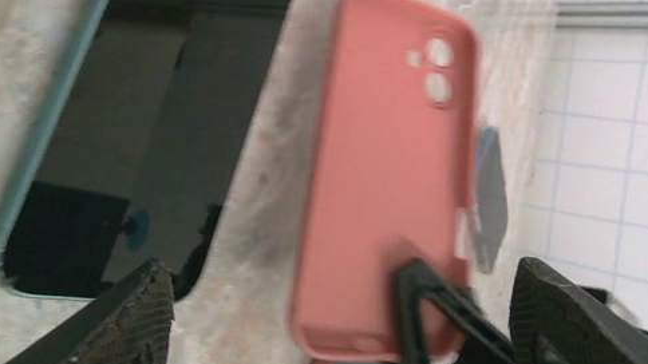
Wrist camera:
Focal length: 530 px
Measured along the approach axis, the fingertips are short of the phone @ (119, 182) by 5 centimeters.
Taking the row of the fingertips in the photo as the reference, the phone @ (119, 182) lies above it.
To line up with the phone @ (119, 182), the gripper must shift left.
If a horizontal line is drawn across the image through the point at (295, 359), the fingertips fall above it.
